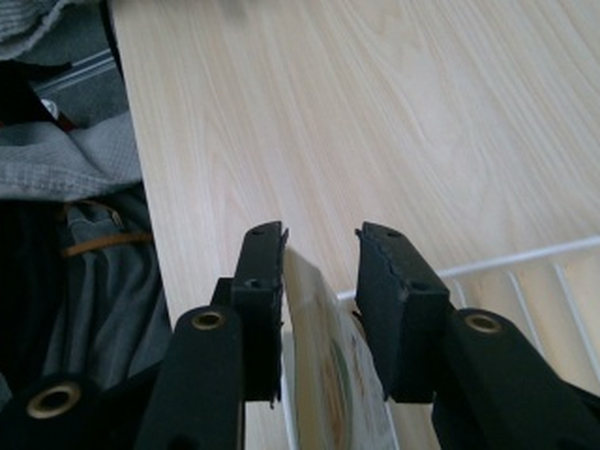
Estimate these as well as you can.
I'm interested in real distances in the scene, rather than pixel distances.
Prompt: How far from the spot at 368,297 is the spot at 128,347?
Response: Taking depth into account, the spot at 128,347 and the spot at 368,297 are 14.2 in apart.

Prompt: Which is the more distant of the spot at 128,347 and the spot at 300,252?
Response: Of the two, the spot at 128,347 and the spot at 300,252, the farther is the spot at 128,347.

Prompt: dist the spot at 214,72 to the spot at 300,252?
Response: The spot at 214,72 and the spot at 300,252 are 7.6 in apart.

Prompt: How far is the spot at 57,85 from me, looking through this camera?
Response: Seen from the camera, the spot at 57,85 lies at a depth of 50.7 in.

